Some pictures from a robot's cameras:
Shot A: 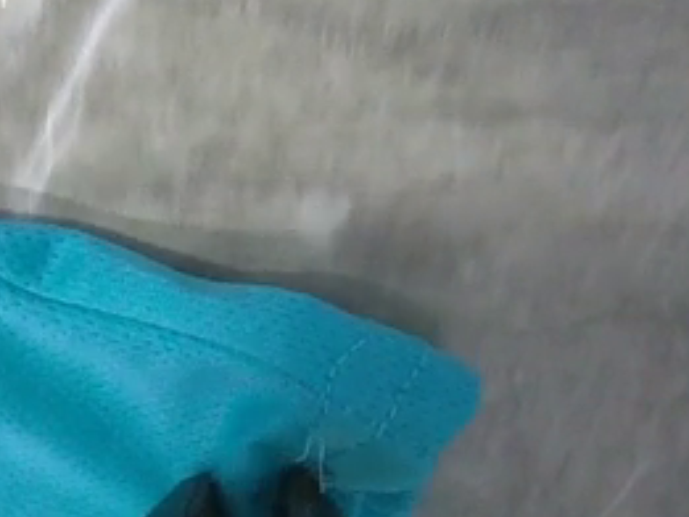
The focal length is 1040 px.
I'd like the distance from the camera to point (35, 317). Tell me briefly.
Somewhere near 13.7 cm.
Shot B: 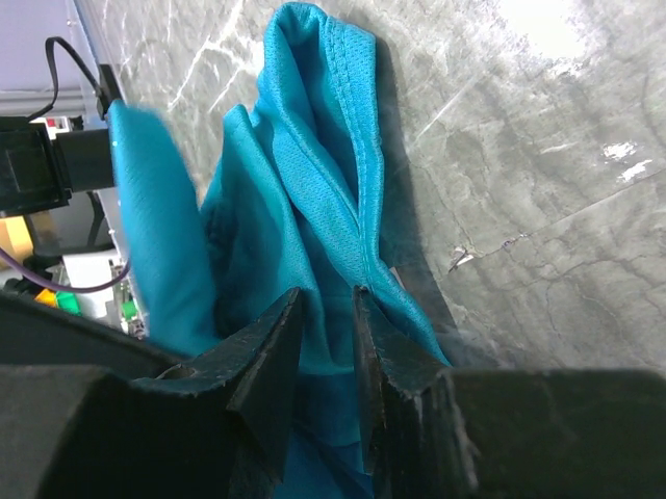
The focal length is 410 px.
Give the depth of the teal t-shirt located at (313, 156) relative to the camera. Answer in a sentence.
It's roughly 13.3 cm from the lens.
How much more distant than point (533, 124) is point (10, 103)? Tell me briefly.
Roughly 55.1 cm farther from the camera.
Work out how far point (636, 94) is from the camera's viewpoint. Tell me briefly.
Roughly 7.0 cm from the viewpoint.
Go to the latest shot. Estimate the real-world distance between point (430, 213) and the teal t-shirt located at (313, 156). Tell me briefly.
About 4.3 cm.
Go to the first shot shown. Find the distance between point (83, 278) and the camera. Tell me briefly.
Roughly 13.6 cm.
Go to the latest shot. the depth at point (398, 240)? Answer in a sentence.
It's roughly 13.1 cm from the lens.
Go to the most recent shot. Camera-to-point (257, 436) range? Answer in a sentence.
The depth is 7.8 cm.
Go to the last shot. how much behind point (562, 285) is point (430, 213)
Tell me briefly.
Around 2.7 cm, I think.
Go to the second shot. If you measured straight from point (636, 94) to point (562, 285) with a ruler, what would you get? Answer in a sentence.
It's about 4.0 cm.
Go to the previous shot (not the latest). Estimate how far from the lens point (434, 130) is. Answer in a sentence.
The camera is 13.8 cm from point (434, 130).
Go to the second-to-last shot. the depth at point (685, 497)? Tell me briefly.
Around 15.5 cm.
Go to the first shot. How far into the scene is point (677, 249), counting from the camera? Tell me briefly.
Roughly 14.5 cm from the viewpoint.
